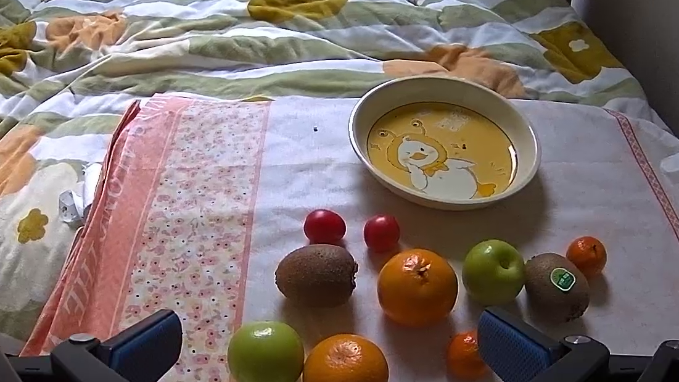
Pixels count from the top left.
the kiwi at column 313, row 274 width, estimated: 62 millimeters
